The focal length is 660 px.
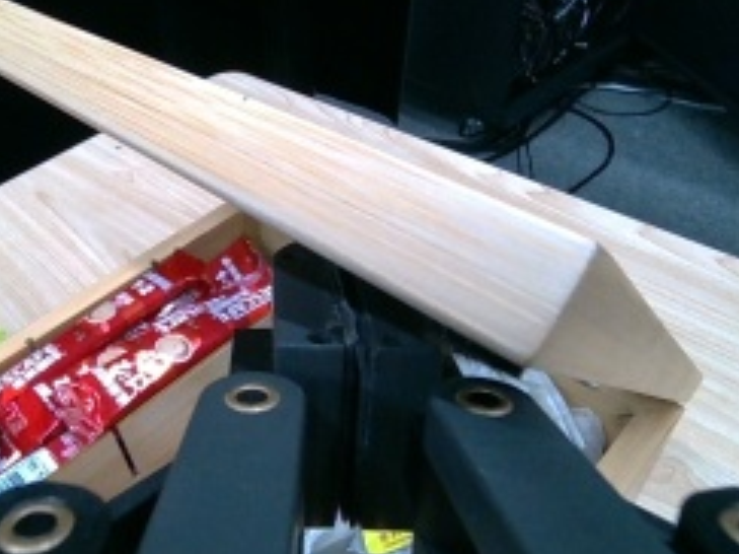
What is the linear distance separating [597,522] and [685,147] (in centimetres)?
184.2

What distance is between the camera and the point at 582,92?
6.283 ft

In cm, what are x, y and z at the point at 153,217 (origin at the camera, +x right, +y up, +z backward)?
(-15.6, 4.3, -46.2)

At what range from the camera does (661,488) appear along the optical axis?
0.315 m

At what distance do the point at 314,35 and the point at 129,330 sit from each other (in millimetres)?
1348

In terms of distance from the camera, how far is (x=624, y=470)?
236 millimetres

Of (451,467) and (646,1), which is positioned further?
(646,1)

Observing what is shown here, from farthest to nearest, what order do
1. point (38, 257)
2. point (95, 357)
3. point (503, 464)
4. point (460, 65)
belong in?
point (460, 65)
point (38, 257)
point (95, 357)
point (503, 464)

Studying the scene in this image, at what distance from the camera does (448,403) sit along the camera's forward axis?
76 mm

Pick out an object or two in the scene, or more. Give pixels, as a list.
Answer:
- lid (211, 150)

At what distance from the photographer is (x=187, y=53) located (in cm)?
124.1

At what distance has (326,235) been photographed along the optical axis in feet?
0.265

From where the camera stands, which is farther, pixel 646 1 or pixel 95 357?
pixel 646 1

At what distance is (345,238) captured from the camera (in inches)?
3.14

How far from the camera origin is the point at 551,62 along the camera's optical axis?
1.759m

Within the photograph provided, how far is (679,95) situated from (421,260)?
2.062m

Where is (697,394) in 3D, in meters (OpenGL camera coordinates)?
(0.161, -0.058, -0.354)

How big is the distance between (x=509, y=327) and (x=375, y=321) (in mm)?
21
